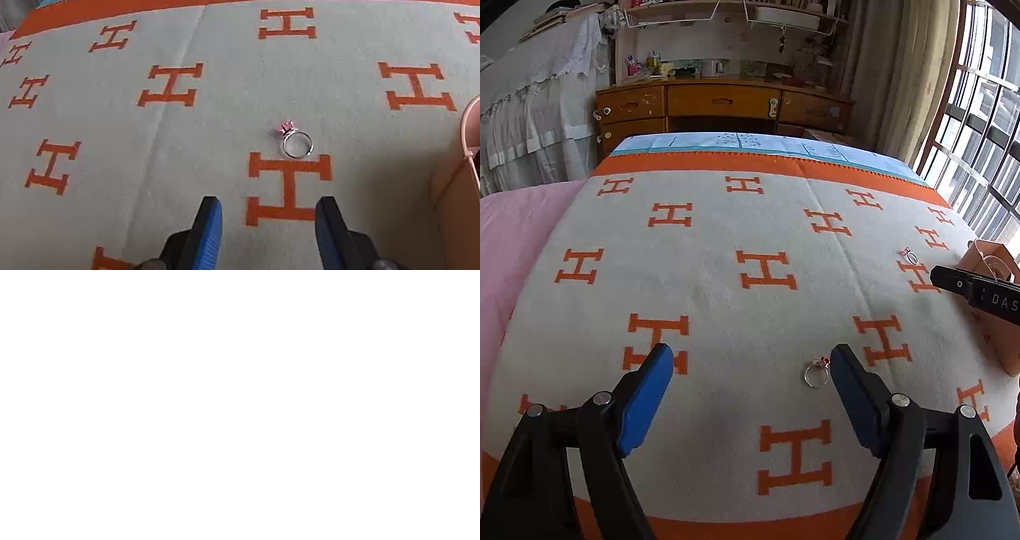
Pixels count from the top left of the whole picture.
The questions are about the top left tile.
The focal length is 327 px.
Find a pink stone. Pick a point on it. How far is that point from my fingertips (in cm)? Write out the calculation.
Where the fingertips would meet: at (270, 210), depth ≈ 12.9 cm
Pink stone: at (297, 143), depth ≈ 18.6 cm
Ahead = object depth − fingertip depth = 18.6 − 12.9 = 5.7 cm
Right of the fingertips ≈ 1.5 cm
Down from the fingertips ≈ -2.3 cm
Total distance = √(ahead² + right² + down²) = √(5.7² + 1.5² + (-2.3)²) = 6.3 cm
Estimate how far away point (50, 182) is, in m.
0.191
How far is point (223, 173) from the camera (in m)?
0.180
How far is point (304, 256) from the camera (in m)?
0.145
